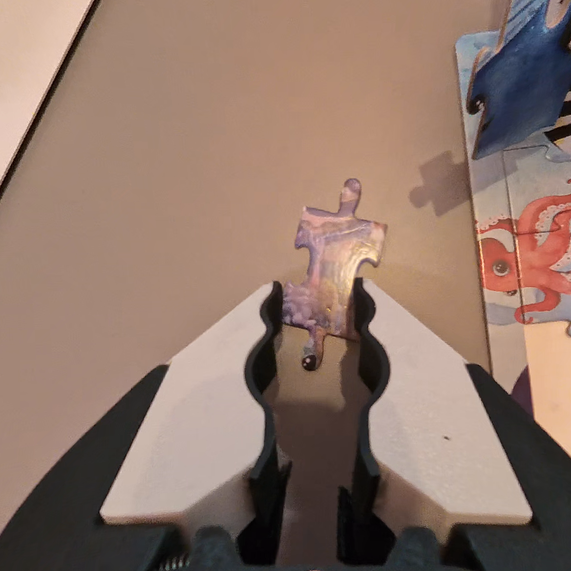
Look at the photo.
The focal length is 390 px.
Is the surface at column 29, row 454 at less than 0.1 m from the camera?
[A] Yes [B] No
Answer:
[B]
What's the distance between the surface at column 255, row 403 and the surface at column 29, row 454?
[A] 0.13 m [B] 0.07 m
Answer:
[A]
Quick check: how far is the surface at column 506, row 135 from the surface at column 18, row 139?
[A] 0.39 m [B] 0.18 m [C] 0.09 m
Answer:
[B]
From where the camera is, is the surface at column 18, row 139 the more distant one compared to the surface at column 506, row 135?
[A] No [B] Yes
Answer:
[B]
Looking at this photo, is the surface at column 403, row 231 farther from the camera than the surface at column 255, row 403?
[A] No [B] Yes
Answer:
[B]
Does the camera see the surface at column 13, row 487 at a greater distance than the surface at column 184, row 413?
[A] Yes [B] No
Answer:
[A]
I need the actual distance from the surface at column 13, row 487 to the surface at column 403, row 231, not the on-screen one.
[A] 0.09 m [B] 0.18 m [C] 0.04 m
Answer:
[B]
